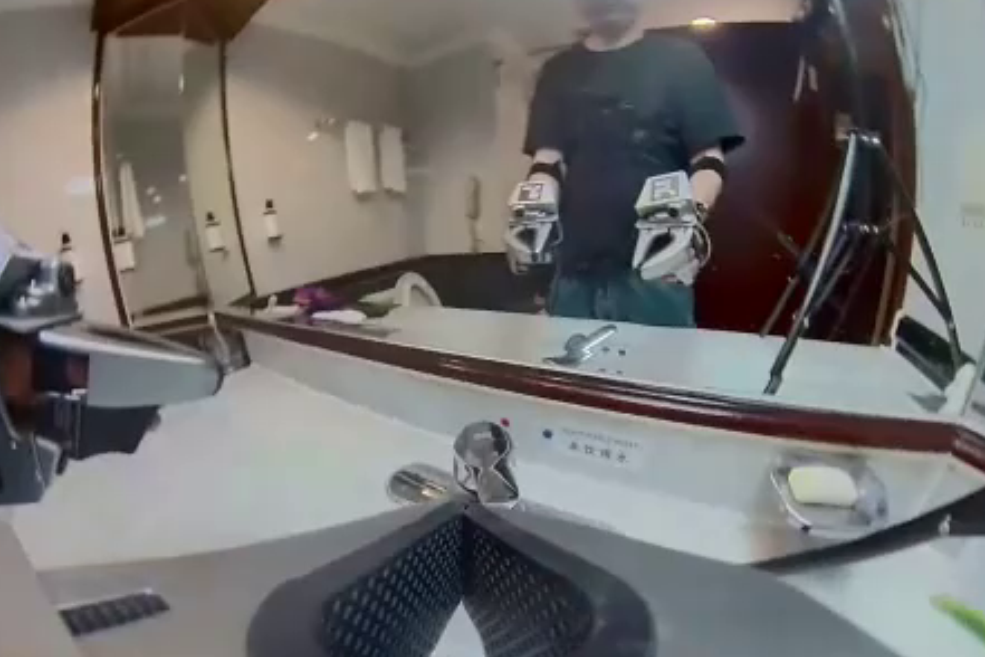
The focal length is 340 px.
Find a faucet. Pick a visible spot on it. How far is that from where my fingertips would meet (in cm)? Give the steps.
Where the fingertips would meet: at (447, 487), depth ≈ 10.7 cm
Faucet: at (481, 450), depth ≈ 27.9 cm
Forward = object depth - fingertip depth = 27.9 - 10.7 = 17.2 cm
Right of the fingertips ≈ 1.8 cm
Down from the fingertips ≈ 5.1 cm
Total distance = √(forward² + right² + down²) = √(17.2² + 1.8² + 5.1²) = 18.0 cm
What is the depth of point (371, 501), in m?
0.358
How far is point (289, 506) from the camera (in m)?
0.350
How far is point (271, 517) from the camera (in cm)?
33.3
